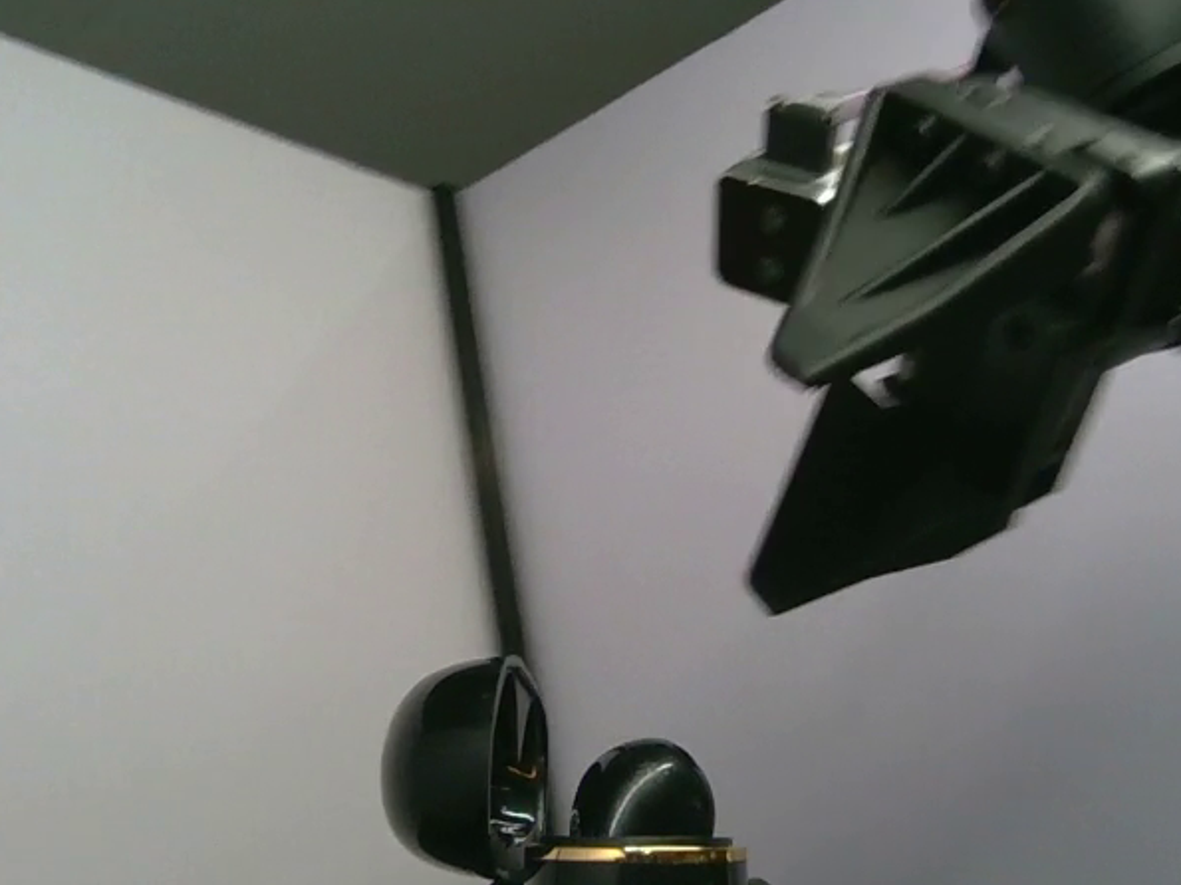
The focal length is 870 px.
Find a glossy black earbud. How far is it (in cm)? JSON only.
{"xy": [646, 792], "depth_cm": 10.1}
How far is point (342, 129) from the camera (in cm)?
238.3
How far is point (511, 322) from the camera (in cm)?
96.2
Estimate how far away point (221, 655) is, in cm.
69.3
